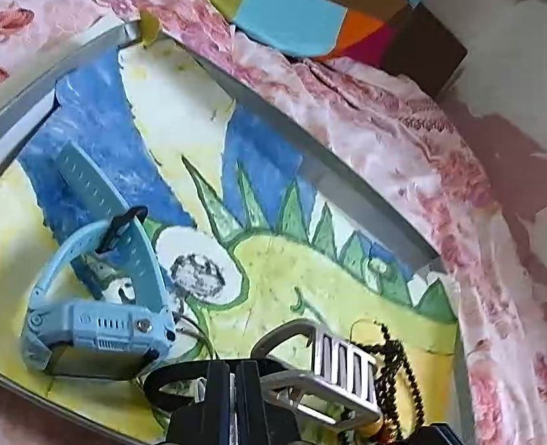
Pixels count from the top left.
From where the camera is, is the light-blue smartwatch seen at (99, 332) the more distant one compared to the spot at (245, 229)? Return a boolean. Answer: false
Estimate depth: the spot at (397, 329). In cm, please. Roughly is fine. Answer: 30 cm
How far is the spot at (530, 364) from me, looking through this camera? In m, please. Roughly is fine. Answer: 0.56 m
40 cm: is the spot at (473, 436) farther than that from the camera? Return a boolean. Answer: false
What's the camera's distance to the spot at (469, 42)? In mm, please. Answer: 1642 mm
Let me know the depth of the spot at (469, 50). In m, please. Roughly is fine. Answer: 1.67 m
